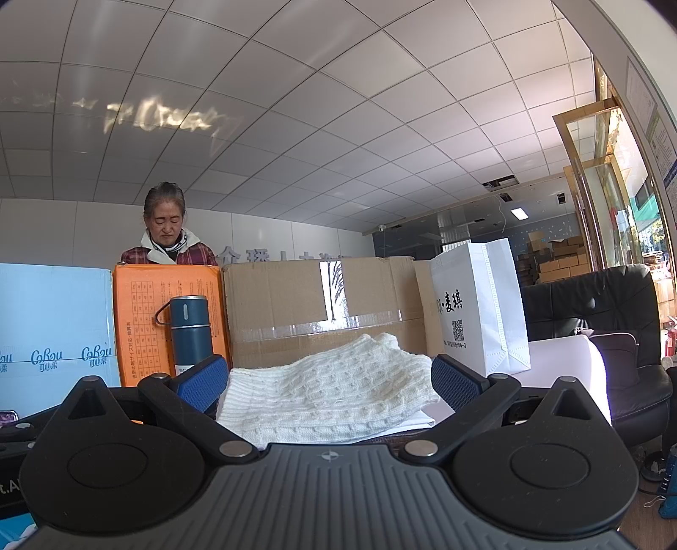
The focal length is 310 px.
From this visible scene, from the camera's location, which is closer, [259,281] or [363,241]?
[259,281]

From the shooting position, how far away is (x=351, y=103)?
7.996ft

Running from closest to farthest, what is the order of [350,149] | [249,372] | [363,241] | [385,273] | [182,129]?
[249,372] < [385,273] < [182,129] < [350,149] < [363,241]

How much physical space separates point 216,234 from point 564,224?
6519 mm

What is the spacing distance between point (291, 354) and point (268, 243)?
4.57 meters

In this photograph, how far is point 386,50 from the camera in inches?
70.27

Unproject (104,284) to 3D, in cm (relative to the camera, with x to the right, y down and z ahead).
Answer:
(-35.6, 0.5, 41.5)

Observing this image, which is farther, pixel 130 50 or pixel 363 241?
pixel 363 241

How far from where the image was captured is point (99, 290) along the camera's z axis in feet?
1.33

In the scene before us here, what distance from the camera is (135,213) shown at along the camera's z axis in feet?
11.90

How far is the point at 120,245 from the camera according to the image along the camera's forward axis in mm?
3434

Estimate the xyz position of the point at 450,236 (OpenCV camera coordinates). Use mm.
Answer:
(2461, -895, 5918)

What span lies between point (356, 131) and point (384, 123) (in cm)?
29.1

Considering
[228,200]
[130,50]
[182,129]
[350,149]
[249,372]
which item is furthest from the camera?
[228,200]

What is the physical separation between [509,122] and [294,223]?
3782 millimetres

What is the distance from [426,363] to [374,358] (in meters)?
0.07

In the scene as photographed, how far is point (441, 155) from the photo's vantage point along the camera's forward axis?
11.458 feet

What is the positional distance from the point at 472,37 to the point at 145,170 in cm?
335.9

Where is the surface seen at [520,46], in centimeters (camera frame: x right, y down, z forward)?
(147.5, -179.5, 155.6)

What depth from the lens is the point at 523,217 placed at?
5.30 meters

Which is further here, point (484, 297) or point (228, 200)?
point (228, 200)

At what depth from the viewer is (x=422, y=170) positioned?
386.1 centimetres

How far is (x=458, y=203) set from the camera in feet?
16.96
